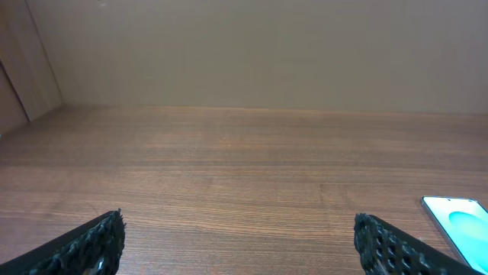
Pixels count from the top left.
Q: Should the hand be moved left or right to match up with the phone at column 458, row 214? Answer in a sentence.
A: Pretty sure it's right.
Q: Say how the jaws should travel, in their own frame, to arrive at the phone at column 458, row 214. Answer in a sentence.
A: Shift 0.276 meters right, 0.153 meters down and 0.169 meters forward.
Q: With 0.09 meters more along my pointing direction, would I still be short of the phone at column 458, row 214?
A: Yes.
